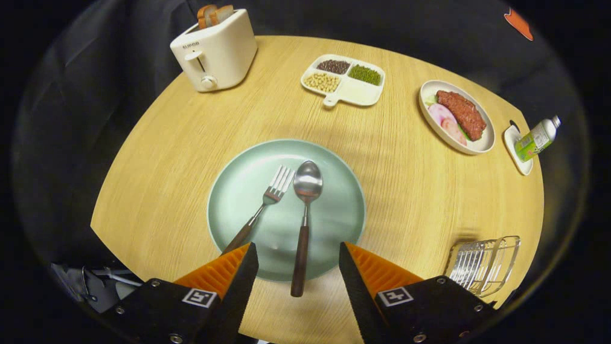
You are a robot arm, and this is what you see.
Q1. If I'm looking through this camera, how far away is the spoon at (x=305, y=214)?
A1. 26.4 cm

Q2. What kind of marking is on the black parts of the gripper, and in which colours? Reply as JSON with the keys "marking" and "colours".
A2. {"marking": "square printed tags", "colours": ["black", "white"]}

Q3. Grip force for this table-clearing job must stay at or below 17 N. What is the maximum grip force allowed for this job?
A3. The maximum grip force allowed is 17 N.

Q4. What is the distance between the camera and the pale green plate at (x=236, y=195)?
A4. 27.4 cm

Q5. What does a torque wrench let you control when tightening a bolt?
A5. The tightening torque

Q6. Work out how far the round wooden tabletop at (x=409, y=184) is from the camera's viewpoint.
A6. 28.6 cm

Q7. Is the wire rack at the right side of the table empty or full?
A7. The wire rack is empty.

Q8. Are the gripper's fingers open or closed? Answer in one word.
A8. Open

